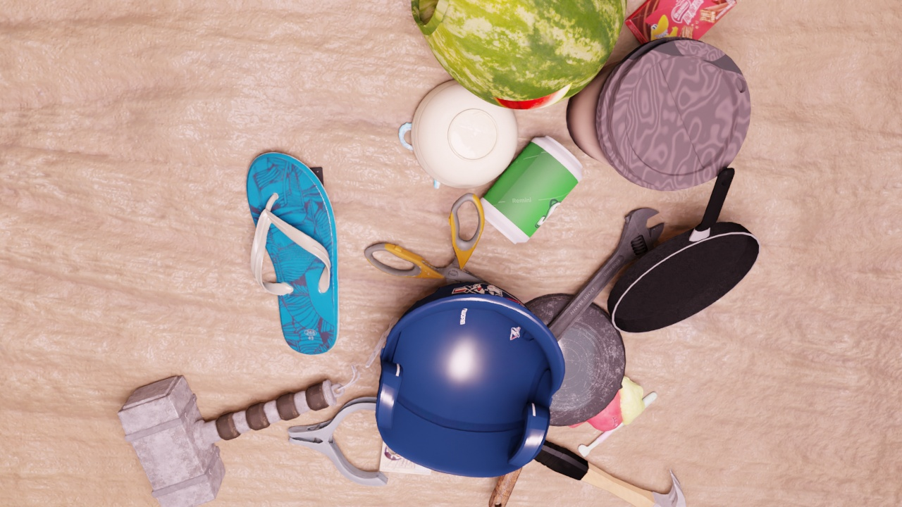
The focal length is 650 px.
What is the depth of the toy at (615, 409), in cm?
100.8
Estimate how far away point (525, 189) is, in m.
0.852
